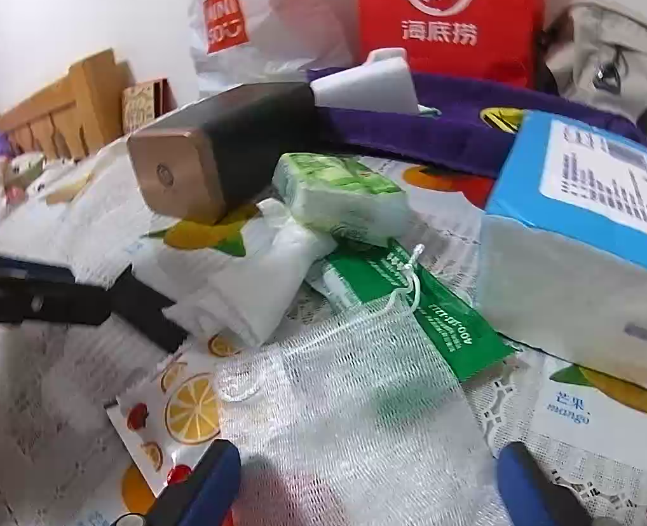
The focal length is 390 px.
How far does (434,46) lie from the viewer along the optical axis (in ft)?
1.431

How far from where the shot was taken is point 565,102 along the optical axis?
36.0 cm

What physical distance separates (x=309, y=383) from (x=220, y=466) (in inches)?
2.01

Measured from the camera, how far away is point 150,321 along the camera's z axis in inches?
6.93

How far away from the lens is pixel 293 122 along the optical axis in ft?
0.910

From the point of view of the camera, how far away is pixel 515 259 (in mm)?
124

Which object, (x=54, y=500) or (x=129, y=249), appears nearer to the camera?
(x=54, y=500)

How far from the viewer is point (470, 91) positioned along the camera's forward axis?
0.409 m

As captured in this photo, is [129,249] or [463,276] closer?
[463,276]

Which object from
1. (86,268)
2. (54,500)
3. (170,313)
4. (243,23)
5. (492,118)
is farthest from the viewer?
(243,23)

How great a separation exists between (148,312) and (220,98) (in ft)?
0.581

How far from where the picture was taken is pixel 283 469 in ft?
0.372

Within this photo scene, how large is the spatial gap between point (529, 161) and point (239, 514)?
17.7 cm

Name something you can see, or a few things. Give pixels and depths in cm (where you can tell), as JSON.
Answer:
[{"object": "green packet", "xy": [424, 303], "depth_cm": 15.2}, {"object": "white mesh pouch", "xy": [360, 481]}, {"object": "blue tissue pack", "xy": [595, 246], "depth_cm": 10.4}, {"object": "green wipes pack", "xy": [341, 195], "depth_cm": 17.3}, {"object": "fruit-print sachet", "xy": [176, 411], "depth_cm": 13.2}, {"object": "crumpled white tissue", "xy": [246, 284], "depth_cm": 16.0}]

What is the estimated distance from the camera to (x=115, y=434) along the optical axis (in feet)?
0.422

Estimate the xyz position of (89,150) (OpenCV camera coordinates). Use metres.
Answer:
(-0.691, -0.365, 0.986)

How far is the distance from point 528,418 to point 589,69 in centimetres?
44.5

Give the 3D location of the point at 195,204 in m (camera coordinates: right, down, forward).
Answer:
(-0.082, -0.040, 0.243)
